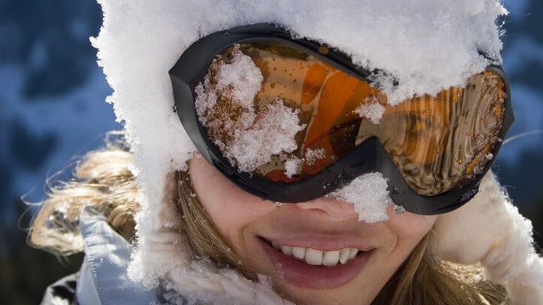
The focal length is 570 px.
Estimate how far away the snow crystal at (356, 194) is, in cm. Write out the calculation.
Endpoints: (328, 196), (389, 196)
True span ≈ 2.8 cm
Span in the image = 389 - 328 = 61 px
Distance = focal length * true span / span in the image = 570 * 2.8 / 61 = 26.2 cm
